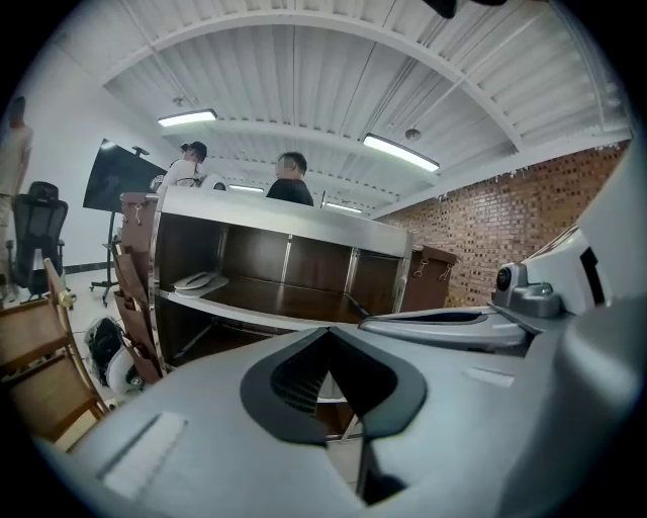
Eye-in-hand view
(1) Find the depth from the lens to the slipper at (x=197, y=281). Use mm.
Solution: roughly 416 mm
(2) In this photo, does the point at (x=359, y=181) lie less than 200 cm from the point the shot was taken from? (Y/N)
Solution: N
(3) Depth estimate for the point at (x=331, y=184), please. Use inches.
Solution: roughly 157.1 in
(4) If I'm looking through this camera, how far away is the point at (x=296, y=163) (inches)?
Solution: roughly 37.9 in
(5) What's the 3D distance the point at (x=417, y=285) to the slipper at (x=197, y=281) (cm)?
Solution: roughly 72.0 cm
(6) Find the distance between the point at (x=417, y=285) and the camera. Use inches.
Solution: roughly 17.5 in
